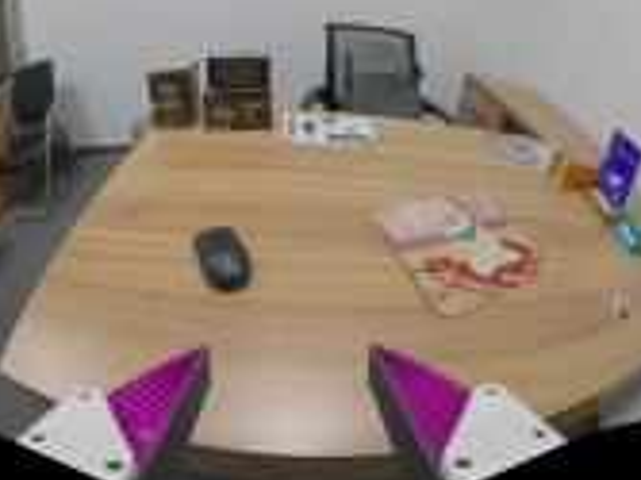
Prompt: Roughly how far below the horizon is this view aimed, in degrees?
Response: Approximately 44 degrees.

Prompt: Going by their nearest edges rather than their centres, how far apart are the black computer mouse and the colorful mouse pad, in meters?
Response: Approximately 0.197 meters.

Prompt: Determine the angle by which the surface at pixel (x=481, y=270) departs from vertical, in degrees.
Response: Approximately 90 degrees.

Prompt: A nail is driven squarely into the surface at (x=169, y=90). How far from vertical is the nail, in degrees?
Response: Approximately 89 degrees.

